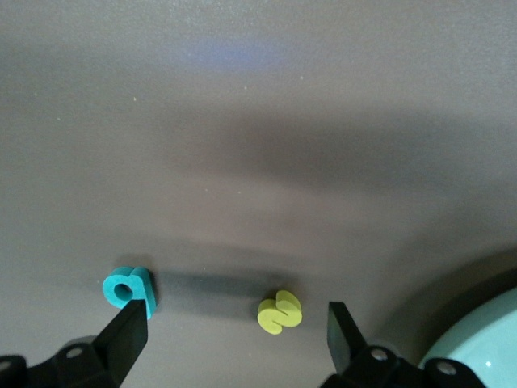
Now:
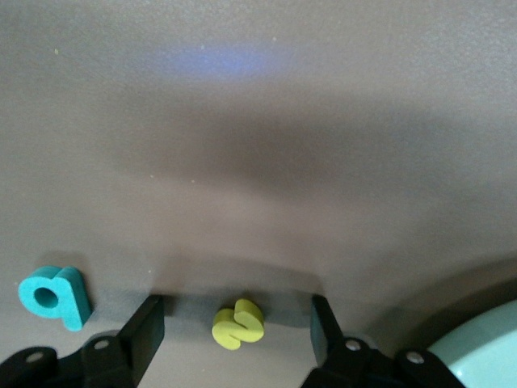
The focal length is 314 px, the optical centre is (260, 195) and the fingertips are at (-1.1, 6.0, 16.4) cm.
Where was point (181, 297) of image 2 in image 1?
[230, 289]
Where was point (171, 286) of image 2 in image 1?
[222, 280]
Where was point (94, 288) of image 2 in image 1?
[159, 283]
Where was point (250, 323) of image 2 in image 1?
[289, 310]
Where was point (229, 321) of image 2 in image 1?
[272, 309]
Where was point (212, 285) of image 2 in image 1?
[256, 278]
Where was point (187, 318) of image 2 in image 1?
[236, 308]
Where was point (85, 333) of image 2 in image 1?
[151, 322]
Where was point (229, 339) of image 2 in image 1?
[272, 324]
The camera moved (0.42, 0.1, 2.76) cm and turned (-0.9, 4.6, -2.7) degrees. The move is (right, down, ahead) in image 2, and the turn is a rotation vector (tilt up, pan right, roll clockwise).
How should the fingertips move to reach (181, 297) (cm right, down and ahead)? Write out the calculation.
Same point in image 1: (230, 289)
Lens distortion: small
With the camera's turn undone = (230, 289) rotated by (0.9, -4.6, 2.7) degrees = (200, 283)
Parallax in x = 200 − 181 = 19 px
Pixels from centre = 200 − 260 = -60 px
Depth = (focal length × move right − pixels from centre × move ahead) / parallax = (314 × 0.42 − (-60) × 2.76) / 19 = (131.88 − (-165.6)) / 19 = 297.48 / 19 = 15.7 cm
Right of the camera = (x − centre x) × depth / focal length = (181 − 260) × 15.7 / 314 = -3.9 cm
Down from the camera = (y − centre y) × depth / focal length = (297 − 195) × 15.7 / 314 = 5.1 cm
Offset = (right, down, depth) − fingertips = (-3.9, 5.1, 15.7) − (-1.1, 6.0, 16.4) = (-2.8, -0.9, -0.7) cm
Would closing now pinch that exact spot? maybe
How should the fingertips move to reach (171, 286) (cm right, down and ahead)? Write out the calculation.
Same point in image 1: (222, 280)
Lens distortion: small
With the camera's turn undone = (222, 280) rotated by (0.9, -4.6, 2.7) degrees = (192, 273)
Parallax in x = 192 − 171 = 21 px
Pixels from centre = 192 − 260 = -68 px
Depth = (focal length × move right − pixels from centre × move ahead) / parallax = (314 × 0.42 − (-68) × 2.76) / 21 = (131.88 − (-187.68)) / 21 = 319.56 / 21 = 15.2 cm
Right of the camera = (x − centre x) × depth / focal length = (171 − 260) × 15.2 / 314 = -4.3 cm
Down from the camera = (y − centre y) × depth / focal length = (286 − 195) × 15.2 / 314 = 4.4 cm
Offset = (right, down, depth) − fingertips = (-4.3, 4.4, 15.2) − (-1.1, 6.0, 16.4) = (-3.2, -1.6, -1.2) cm
Would closing now pinch that exact spot? maybe
